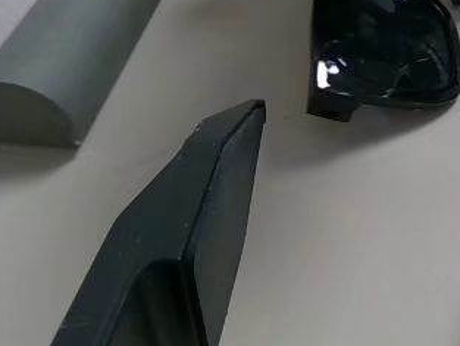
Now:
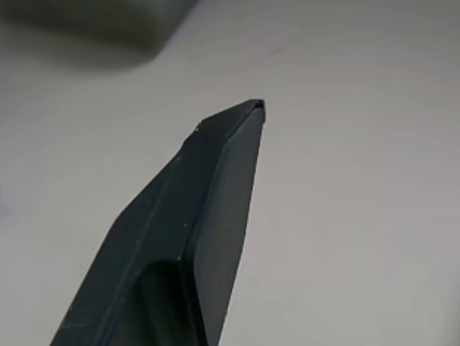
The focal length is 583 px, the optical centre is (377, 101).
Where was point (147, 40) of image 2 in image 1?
[64, 137]
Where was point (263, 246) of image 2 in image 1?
out of view
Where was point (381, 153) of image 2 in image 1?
[336, 232]
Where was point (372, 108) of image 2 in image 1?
[320, 181]
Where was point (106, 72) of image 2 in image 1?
[20, 180]
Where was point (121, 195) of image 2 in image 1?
[52, 326]
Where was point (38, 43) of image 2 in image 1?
out of view
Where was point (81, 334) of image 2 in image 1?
on the gripper
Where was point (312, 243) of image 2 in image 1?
out of view
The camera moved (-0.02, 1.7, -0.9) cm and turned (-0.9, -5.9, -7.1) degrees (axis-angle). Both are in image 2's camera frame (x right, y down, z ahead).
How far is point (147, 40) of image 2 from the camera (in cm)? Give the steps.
Match in image 1: (64, 137)
Lens distortion: small
Without the rotation = (64, 137) rotated by (0.9, 5.9, 7.1) degrees = (136, 93)
Disparity in y = 93 - 40 = 53 px
Pixels from centre = 93 - 101 = -8 px
Depth = (focal length × move down - pixels from centre × move ahead) / disparity = (583 × 1.7 - (-8) × (-0.9)) / 53 = (991.1 - 7.2) / 53 = 983.9 / 53 = 18.6 cm
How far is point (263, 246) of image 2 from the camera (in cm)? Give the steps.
Match in image 1: out of view, so can't triangulate
Depth by eye ≈ 14.4 cm
